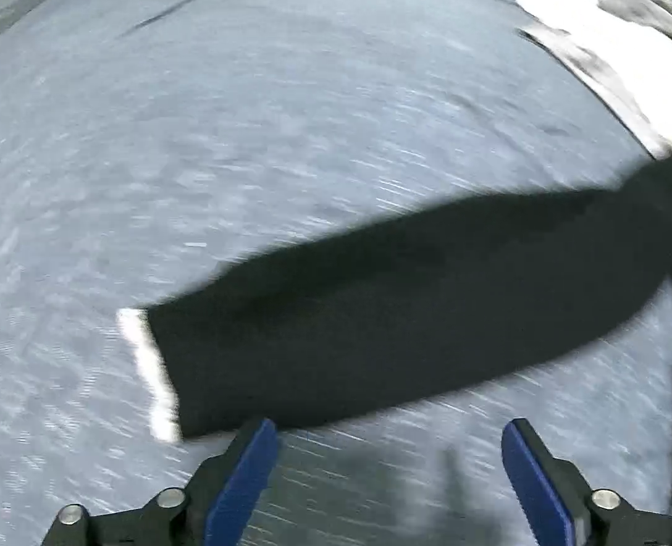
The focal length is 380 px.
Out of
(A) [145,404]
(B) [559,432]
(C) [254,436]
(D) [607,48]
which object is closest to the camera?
(C) [254,436]

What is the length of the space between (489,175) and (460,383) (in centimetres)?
15.0

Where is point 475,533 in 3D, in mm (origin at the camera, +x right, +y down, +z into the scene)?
(64, 124, 142)

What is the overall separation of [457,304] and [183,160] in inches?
7.18

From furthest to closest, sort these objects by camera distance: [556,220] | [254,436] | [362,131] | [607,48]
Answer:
[607,48], [362,131], [556,220], [254,436]

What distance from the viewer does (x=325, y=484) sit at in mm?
149

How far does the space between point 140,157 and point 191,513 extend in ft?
0.72

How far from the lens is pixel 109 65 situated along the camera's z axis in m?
0.27

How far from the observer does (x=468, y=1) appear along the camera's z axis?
1.444 feet

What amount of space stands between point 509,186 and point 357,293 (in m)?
0.14

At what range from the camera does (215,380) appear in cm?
15.8

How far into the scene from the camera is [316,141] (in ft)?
0.78

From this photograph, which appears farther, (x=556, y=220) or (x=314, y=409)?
(x=556, y=220)

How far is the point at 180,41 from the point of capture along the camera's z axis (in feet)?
0.96

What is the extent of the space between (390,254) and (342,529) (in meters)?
0.14

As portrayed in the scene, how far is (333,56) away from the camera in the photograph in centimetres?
29.8

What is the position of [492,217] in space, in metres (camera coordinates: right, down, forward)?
(0.094, -0.035, 0.217)

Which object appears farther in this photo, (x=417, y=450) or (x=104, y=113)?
(x=104, y=113)

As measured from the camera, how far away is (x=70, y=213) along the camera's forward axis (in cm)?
19.0

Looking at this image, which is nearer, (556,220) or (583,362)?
(583,362)

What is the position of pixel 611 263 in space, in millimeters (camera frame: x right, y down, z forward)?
(172, -11, 195)

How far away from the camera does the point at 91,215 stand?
0.19 metres

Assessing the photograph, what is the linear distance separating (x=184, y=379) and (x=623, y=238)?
0.28 metres
